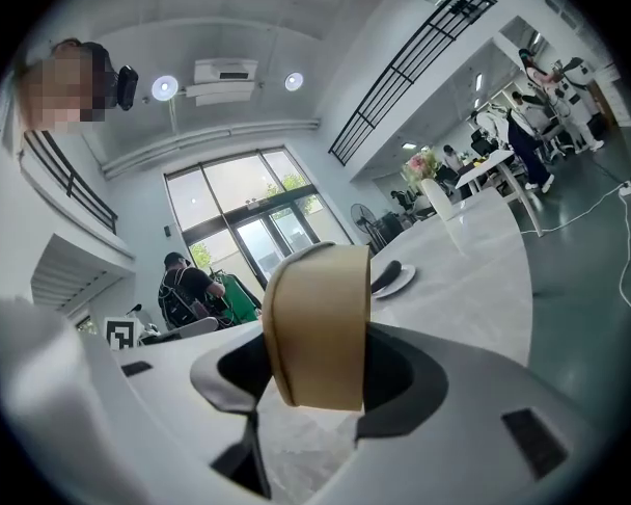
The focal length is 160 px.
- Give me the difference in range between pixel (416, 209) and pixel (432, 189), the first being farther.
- The gap is 1.97 m.
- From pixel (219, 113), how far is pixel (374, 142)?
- Estimated: 4.15 m.
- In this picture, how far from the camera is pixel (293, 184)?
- It's 4.02 m away.
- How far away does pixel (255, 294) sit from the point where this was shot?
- It's about 2.85 m away.
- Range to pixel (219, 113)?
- Looks like 2.90 m.
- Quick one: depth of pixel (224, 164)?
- 3.30 m from the camera.
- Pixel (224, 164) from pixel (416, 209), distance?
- ~4.46 m
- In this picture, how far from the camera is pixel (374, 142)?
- Approximately 3.26 m.
